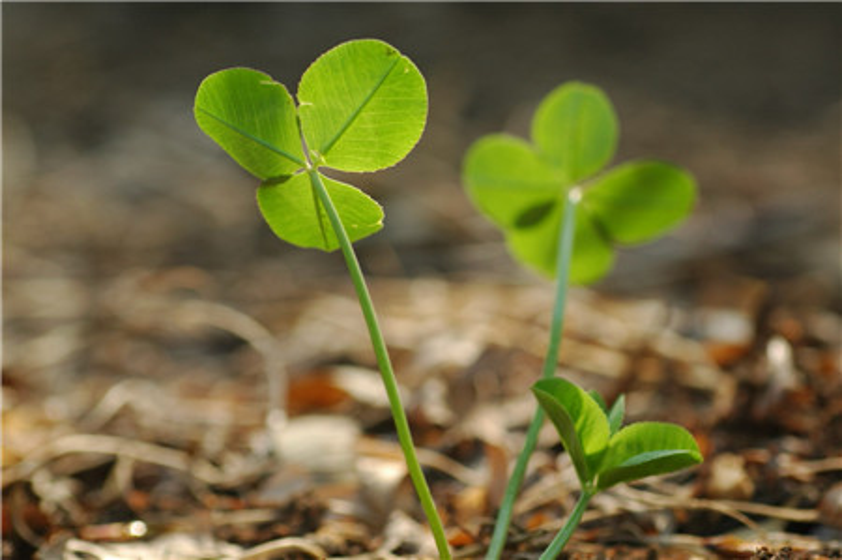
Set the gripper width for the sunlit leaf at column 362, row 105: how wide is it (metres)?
About 0.015 m across.
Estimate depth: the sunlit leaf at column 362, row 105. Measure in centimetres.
Roughly 13.6 cm from the viewpoint.
